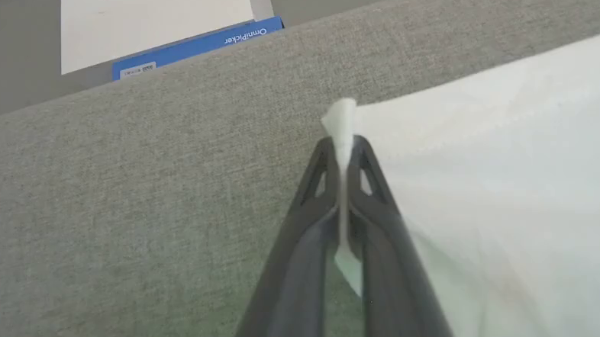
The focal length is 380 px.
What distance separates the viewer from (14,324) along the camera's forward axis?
139 mm

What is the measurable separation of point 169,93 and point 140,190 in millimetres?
40

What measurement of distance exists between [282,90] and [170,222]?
0.06 metres

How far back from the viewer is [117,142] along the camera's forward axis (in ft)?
0.49

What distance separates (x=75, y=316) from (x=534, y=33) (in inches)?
7.45

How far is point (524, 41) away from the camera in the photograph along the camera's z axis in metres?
0.13

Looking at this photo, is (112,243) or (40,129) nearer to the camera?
(112,243)

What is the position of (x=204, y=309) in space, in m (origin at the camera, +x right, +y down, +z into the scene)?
(-0.030, 0.044, 0.125)

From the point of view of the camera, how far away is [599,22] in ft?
0.41

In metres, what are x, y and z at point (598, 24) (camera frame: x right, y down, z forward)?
(0.110, -0.053, 0.124)

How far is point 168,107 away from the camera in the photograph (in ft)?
0.49

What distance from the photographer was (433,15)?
0.14 meters

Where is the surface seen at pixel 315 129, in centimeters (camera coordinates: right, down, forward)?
(0.5, -1.4, 13.3)

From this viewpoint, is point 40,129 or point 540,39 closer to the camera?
point 540,39

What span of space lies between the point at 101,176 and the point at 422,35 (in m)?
0.13

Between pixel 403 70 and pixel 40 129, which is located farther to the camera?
pixel 40 129

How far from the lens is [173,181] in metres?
0.14

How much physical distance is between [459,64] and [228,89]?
0.09 meters

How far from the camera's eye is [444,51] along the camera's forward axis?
135mm

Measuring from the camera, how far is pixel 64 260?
14.0 centimetres
